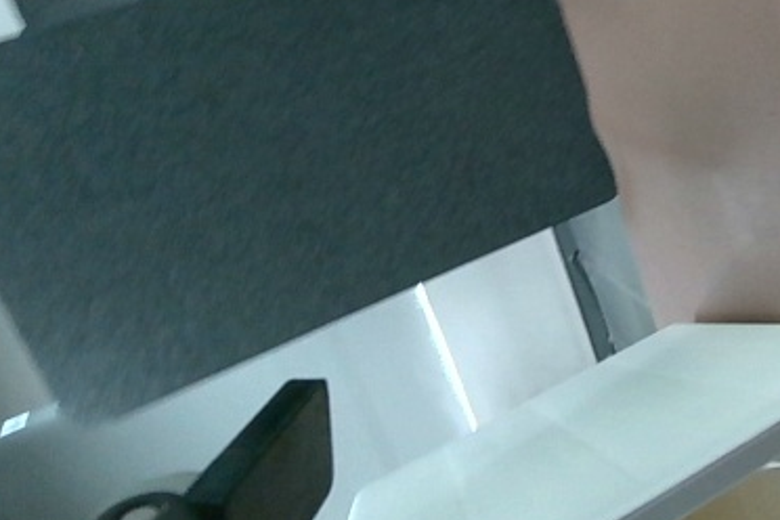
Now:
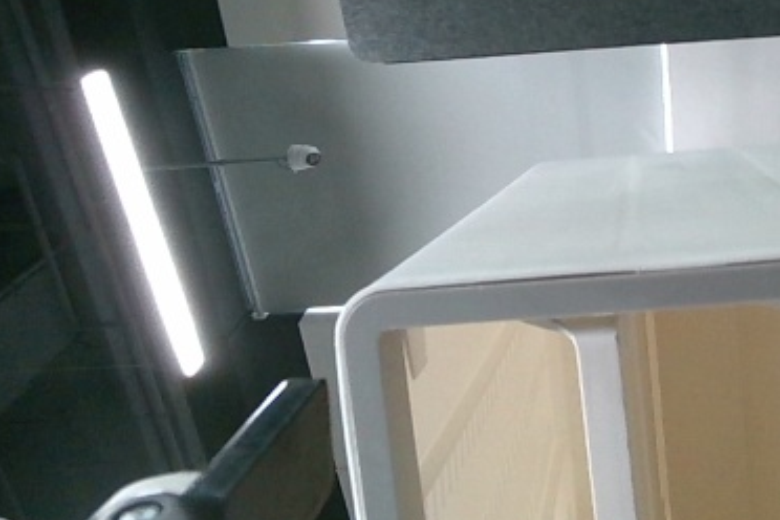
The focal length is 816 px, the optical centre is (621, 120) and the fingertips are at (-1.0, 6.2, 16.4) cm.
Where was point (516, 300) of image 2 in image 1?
out of view
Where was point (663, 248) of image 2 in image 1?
out of view
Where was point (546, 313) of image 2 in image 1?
out of view
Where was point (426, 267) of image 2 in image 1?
out of view
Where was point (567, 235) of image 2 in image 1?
out of view
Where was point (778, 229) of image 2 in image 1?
[594, 496]
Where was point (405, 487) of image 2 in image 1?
out of view
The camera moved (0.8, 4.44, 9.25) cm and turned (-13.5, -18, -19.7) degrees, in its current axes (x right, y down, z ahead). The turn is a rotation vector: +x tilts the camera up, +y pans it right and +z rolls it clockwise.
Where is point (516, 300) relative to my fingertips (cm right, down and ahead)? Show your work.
Same point in image 1: out of view, so can't triangulate
Depth ≈ 21.7 cm
Right of the camera = (x - centre x) * depth / focal length = (516 - 621) * 21.7 / 816 = -2.8 cm
Down from the camera = (y - centre y) * depth / focal length = (300 - 120) * 21.7 / 816 = 4.8 cm
Offset = (right, down, depth) - fingertips = (-2.8, 4.8, 21.7) - (-1.0, 6.2, 16.4) = (-1.8, -1.4, 5.3) cm
Between the fingers? no
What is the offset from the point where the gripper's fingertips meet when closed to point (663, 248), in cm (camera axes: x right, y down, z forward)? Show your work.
Same point in image 1: out of view, so can't triangulate
Depth ≈ 23.7 cm
Right of the camera = (x - centre x) * depth / focal length = (663 - 621) * 23.7 / 816 = 1.2 cm
Down from the camera = (y - centre y) * depth / focal length = (248 - 120) * 23.7 / 816 = 3.7 cm
Offset = (right, down, depth) - fingertips = (1.2, 3.7, 23.7) - (-1.0, 6.2, 16.4) = (2.2, -2.5, 7.3) cm
Between the fingers? no
